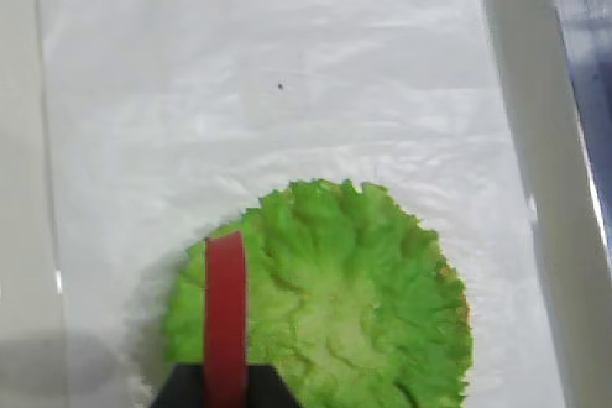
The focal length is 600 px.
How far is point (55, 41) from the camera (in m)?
0.236
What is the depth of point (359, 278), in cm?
22.7
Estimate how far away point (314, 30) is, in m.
0.263
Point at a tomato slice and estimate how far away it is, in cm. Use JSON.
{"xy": [226, 289], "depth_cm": 10.5}
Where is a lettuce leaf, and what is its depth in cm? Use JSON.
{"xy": [350, 334], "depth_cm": 22.3}
